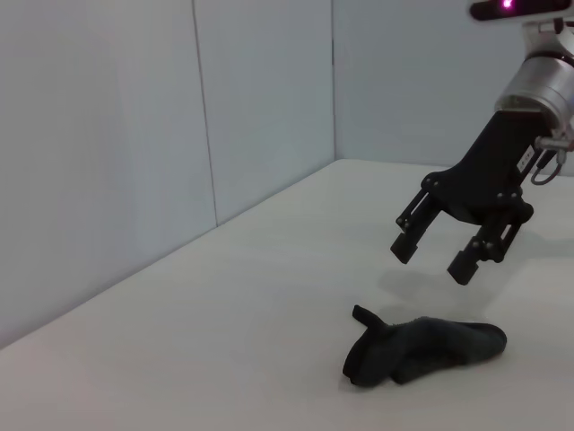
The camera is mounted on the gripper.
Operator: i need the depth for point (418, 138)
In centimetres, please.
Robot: 98.1cm.
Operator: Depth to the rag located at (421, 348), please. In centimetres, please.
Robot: 44.1cm.
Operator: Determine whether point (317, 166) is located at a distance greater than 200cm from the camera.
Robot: No.
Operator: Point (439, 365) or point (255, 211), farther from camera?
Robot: Point (255, 211).
